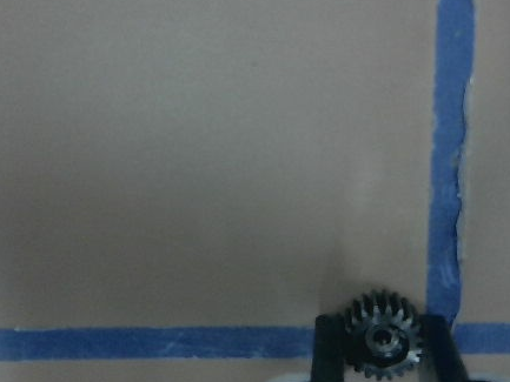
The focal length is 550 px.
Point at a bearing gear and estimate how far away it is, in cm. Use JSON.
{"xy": [383, 324], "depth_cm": 14.8}
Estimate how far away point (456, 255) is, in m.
0.153
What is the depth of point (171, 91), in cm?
14.3
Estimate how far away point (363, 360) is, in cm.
13.0
